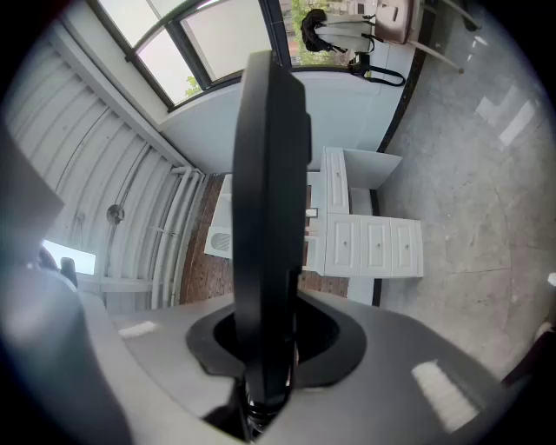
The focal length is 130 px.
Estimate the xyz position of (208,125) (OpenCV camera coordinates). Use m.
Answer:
(-0.790, -1.084, 1.167)

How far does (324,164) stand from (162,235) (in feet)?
6.186

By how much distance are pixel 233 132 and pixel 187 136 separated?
651mm

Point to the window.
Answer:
(218, 43)

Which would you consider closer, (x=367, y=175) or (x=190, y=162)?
(x=367, y=175)

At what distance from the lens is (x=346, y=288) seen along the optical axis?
117.7 centimetres

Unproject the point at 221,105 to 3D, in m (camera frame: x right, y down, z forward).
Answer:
(-0.555, -1.124, 0.954)

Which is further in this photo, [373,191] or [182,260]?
[182,260]

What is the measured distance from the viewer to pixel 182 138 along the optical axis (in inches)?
51.47

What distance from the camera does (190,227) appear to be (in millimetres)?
1729

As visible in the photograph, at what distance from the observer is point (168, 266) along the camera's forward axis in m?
1.336

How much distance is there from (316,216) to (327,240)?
0.629m

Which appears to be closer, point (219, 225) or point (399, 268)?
point (399, 268)

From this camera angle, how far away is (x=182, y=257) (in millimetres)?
1592

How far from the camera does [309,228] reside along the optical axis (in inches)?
48.92

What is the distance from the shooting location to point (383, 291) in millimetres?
1004

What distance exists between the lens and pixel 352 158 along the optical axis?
0.983m

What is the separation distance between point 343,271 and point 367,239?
0.242 m
